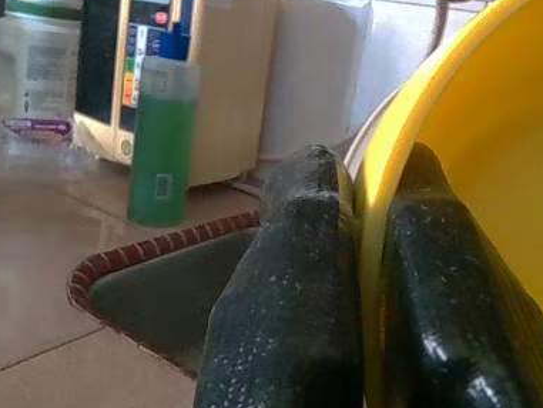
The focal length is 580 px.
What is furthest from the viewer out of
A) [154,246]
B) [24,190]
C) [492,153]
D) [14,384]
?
[24,190]

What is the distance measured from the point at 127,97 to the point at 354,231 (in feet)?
2.147

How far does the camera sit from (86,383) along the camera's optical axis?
0.351 m

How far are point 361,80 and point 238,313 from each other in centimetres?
66.6

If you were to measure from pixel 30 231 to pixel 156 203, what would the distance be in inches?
4.55

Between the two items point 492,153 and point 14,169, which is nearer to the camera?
point 492,153

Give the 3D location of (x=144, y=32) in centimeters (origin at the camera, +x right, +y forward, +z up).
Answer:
(-14.5, 65.3, 19.8)

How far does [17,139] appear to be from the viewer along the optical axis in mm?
699

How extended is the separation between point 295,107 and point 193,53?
191 mm

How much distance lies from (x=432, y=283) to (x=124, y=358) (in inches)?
13.57

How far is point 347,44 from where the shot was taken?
70.1 centimetres

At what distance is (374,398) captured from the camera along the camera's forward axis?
7.5 cm

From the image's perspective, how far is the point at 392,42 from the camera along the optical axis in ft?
2.186

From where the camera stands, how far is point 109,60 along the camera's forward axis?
0.700 m

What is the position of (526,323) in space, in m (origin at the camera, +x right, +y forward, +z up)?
(0.027, 0.061, -0.012)

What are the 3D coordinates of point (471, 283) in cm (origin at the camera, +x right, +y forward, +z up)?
(2.1, 6.1, -0.8)

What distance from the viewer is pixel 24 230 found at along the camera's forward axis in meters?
0.540

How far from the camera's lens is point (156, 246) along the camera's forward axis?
1.833 ft

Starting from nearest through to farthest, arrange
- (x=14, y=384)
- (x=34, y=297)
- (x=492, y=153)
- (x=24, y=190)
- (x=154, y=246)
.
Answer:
(x=492, y=153) < (x=14, y=384) < (x=34, y=297) < (x=154, y=246) < (x=24, y=190)

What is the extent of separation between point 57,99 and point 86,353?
1.752ft

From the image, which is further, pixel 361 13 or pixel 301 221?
pixel 361 13

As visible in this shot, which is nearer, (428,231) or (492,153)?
(428,231)

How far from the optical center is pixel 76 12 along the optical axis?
0.808 m
